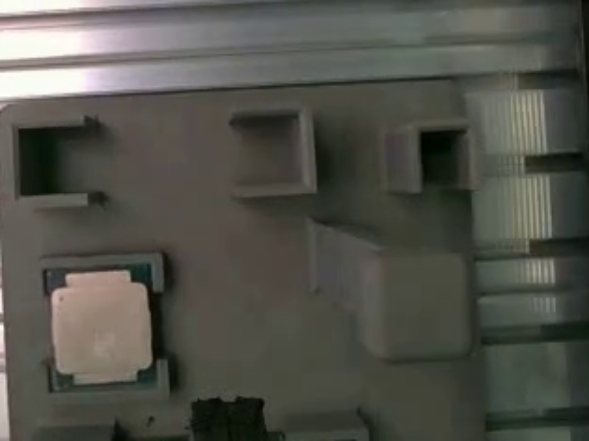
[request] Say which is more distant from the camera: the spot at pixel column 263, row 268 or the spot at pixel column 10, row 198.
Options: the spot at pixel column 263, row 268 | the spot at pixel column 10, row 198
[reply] the spot at pixel column 263, row 268
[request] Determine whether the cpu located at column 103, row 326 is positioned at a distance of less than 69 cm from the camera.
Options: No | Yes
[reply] Yes
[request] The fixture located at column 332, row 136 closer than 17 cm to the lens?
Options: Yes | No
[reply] No
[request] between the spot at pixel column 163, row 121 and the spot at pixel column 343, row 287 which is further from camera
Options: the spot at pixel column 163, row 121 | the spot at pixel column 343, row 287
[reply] the spot at pixel column 163, row 121
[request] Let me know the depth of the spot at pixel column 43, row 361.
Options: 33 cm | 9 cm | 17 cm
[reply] 33 cm
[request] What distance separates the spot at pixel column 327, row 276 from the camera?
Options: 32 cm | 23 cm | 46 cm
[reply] 32 cm
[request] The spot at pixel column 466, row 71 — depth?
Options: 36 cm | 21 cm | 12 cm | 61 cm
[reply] 36 cm
